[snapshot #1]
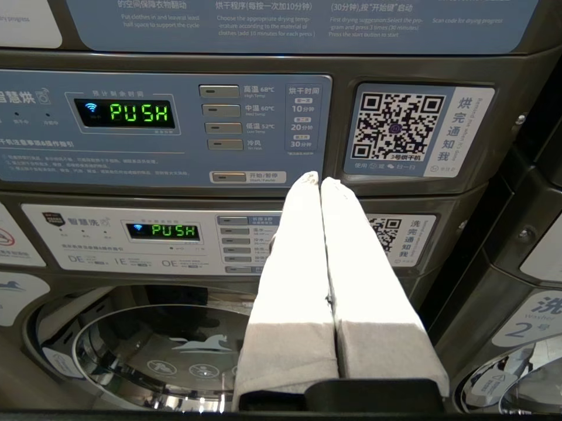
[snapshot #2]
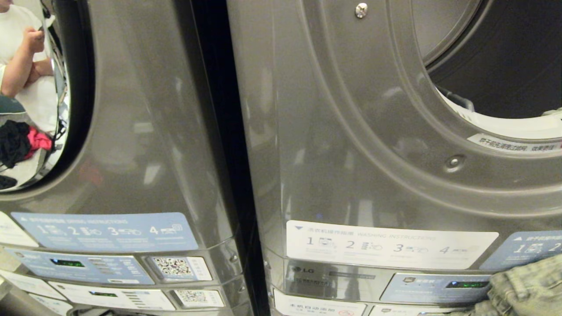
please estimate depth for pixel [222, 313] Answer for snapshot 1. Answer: 54.0 centimeters
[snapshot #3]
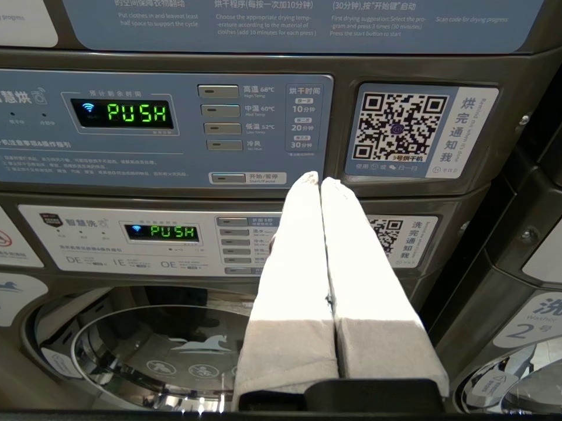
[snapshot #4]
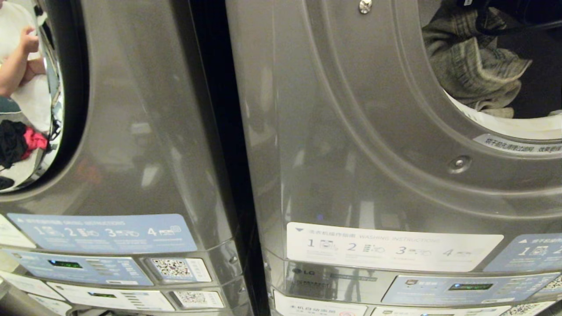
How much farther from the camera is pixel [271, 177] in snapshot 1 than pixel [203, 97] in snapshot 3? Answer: 6.0 centimeters
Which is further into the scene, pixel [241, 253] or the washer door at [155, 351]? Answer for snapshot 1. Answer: the washer door at [155, 351]
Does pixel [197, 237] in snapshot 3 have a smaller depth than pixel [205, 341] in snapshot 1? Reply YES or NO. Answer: YES
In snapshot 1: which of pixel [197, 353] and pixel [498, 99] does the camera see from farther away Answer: pixel [197, 353]
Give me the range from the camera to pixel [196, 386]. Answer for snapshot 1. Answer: 73.1 centimeters
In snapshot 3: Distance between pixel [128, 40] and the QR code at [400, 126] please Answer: 19.5 centimeters
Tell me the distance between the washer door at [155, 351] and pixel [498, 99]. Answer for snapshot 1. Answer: 60.0 centimeters
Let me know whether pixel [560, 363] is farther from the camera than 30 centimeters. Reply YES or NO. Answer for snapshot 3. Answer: YES
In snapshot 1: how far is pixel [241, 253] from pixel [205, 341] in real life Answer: 27.2 centimeters
